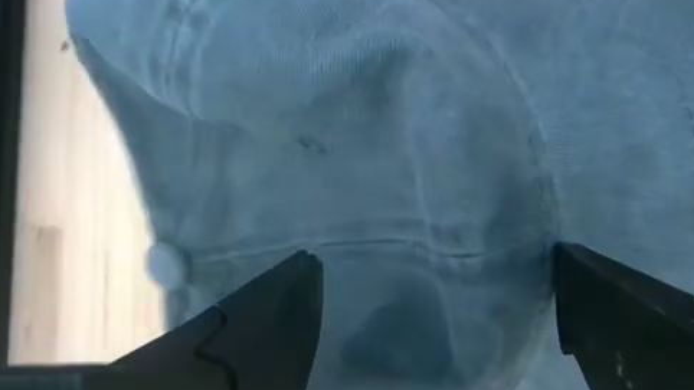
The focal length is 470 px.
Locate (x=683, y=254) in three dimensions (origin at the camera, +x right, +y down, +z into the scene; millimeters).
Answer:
(78, 14, 101)

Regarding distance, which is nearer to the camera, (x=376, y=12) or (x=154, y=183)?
(x=376, y=12)

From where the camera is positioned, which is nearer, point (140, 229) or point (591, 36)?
point (591, 36)

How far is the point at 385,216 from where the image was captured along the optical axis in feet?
0.352

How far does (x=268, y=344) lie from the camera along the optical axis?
74 millimetres

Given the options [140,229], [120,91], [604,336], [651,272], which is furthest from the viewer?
[140,229]

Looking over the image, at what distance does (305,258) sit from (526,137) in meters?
0.055

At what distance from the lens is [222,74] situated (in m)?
0.104

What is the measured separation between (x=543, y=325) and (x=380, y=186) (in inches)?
2.00

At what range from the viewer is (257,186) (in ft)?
0.396

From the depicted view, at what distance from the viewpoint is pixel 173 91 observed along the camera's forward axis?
112 mm

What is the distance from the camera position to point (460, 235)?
0.326 ft

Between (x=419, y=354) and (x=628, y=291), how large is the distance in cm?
4.9

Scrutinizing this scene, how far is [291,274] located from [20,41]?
0.150 m

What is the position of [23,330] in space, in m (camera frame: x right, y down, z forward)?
(-0.123, 0.052, 0.192)

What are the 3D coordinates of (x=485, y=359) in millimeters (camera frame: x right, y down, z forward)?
(31, 37, 104)

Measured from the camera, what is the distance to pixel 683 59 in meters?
0.098

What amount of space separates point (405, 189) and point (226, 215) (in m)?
0.050

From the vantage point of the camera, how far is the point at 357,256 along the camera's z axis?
0.112 metres

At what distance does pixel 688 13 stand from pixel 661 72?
0.016m

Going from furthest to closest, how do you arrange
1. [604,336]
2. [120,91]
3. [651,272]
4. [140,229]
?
[140,229] > [120,91] > [651,272] > [604,336]

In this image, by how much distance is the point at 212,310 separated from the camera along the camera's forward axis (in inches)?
3.02

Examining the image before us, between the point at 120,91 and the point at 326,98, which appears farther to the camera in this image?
the point at 120,91
